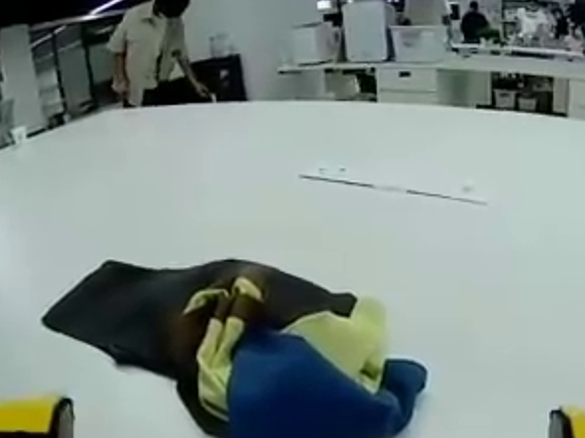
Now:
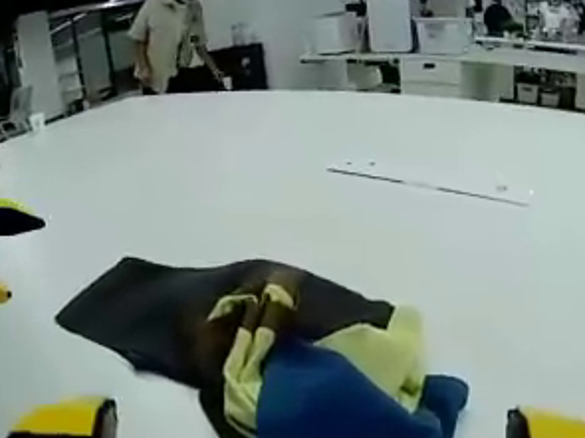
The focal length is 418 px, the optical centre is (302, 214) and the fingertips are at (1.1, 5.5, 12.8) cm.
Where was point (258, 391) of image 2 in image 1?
[228, 374]
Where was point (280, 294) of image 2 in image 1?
[249, 287]
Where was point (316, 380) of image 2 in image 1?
[282, 364]
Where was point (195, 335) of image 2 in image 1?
[172, 331]
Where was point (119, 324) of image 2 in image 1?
[102, 322]
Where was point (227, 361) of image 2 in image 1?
[200, 349]
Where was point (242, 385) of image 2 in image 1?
[214, 370]
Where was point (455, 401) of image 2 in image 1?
[413, 383]
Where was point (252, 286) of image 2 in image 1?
[223, 281]
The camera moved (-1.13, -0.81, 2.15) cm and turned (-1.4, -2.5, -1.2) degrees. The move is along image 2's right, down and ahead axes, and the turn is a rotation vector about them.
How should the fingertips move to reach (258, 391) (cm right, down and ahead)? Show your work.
Match in image 1: (228, 374)
Lens distortion: large, but it has little effect on this depth
Without the rotation = (228, 374) rotated by (1.4, 2.5, 1.2) degrees = (244, 360)
Disparity in y = 360 - 391 = -31 px
Pixels from centre = 360 - 214 = 146 px
Depth = (focal length * move down - pixels from centre * move ahead) / disparity = (418 * (-0.81) - 146 * 2.15) / (-31) = (-338.58 - 313.9) / (-31) = -652.48 / (-31) = 21.0 cm
Right of the camera: about -2.4 cm
Down from the camera: about 9.6 cm
Offset = (right, down, depth) - fingertips = (-2.4, 9.6, 21.0) - (1.1, 5.5, 12.8) = (-3.5, 4.1, 8.2) cm
Between the fingers? no
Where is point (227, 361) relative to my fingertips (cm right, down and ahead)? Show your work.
Match in image 1: (200, 349)
Lens distortion: small
Without the rotation = (200, 349) rotated by (1.4, 2.5, 1.2) degrees = (217, 335)
Disparity in y = 335 - 361 = -26 px
Pixels from centre = 335 - 214 = 121 px
Depth = (focal length * move down - pixels from centre * move ahead) / disparity = (418 * (-0.81) - 121 * 2.15) / (-26) = (-338.58 - 260.15) / (-26) = -598.73 / (-26) = 23.0 cm
Right of the camera: about -4.4 cm
Down from the camera: about 8.6 cm
Offset = (right, down, depth) - fingertips = (-4.4, 8.6, 23.0) - (1.1, 5.5, 12.8) = (-5.5, 3.1, 10.2) cm
Between the fingers? no
